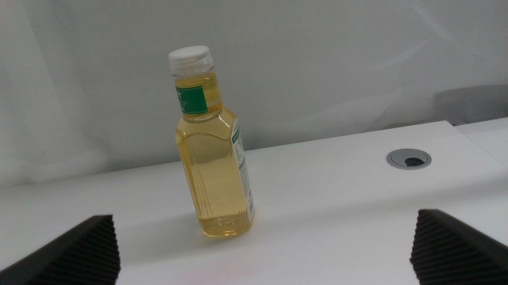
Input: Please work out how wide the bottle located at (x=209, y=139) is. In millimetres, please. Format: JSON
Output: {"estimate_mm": 60}
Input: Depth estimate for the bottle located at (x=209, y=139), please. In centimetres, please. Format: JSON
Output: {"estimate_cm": 33.3}
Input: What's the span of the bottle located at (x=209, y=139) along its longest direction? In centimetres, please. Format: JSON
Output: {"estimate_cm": 20.3}
